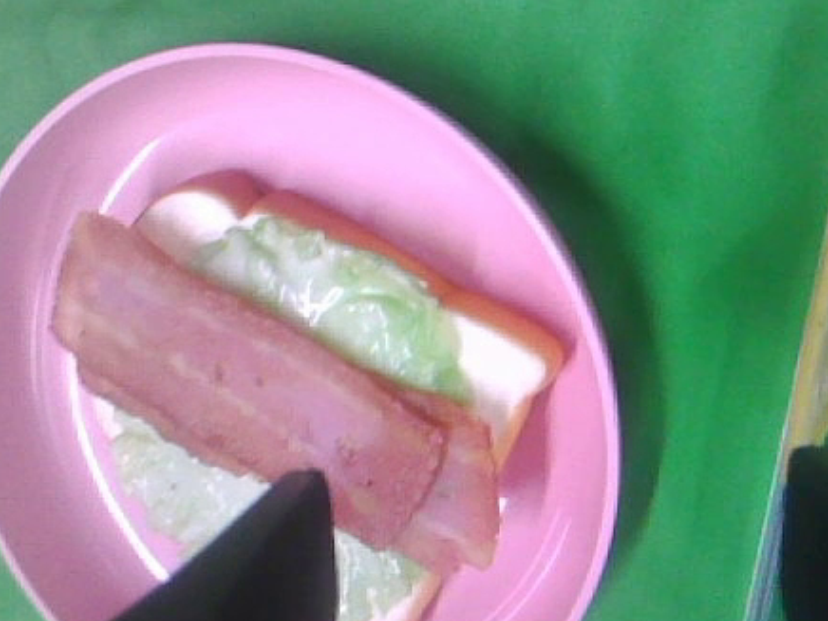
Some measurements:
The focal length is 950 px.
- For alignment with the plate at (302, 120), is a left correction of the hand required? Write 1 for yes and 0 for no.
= 1
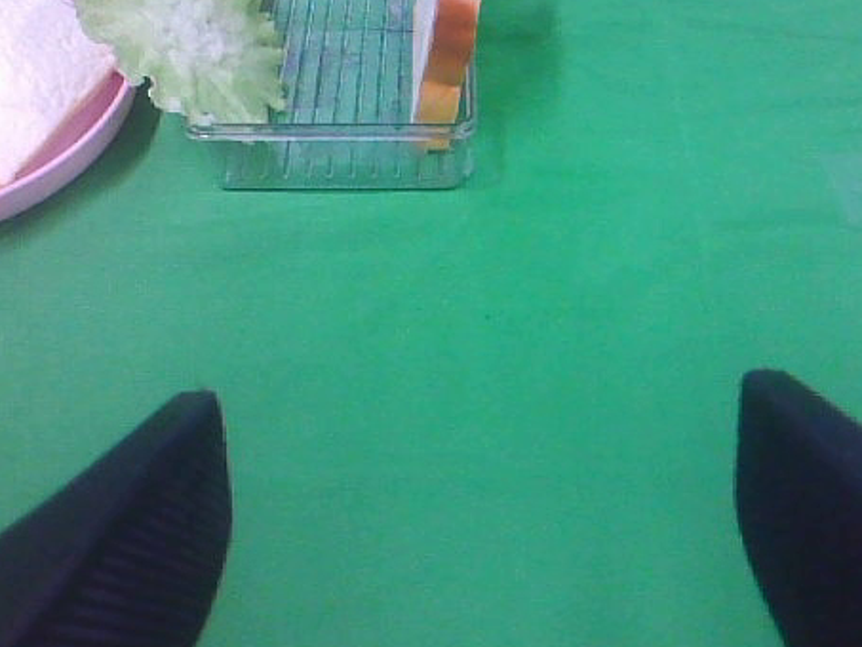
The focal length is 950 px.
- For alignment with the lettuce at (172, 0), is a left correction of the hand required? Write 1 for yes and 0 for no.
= 1
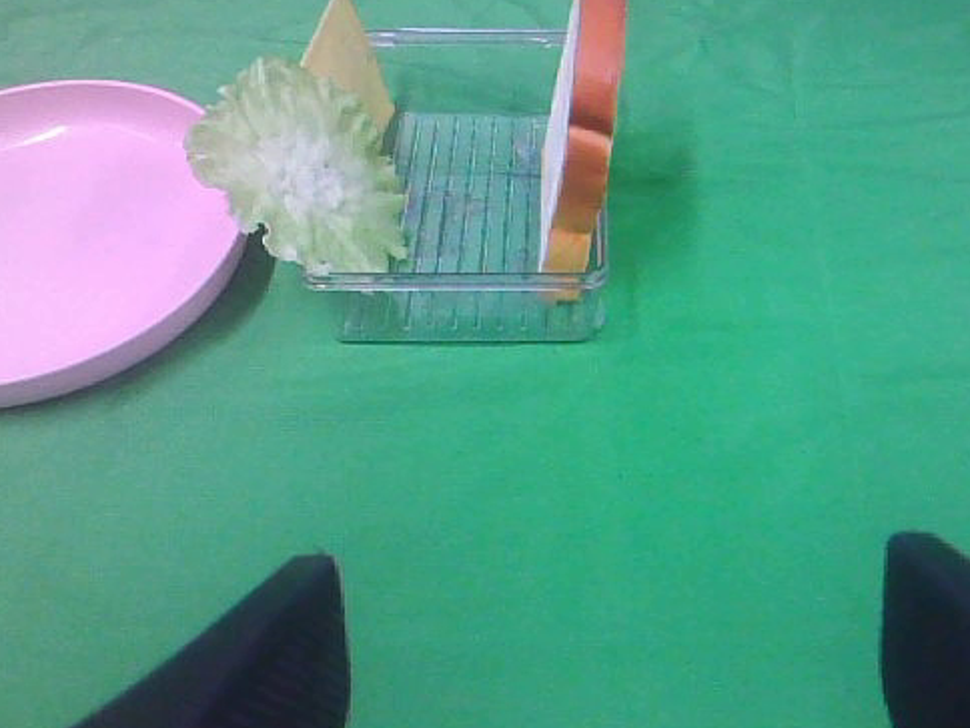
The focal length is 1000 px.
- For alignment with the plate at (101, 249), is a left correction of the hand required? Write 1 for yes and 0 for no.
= 1
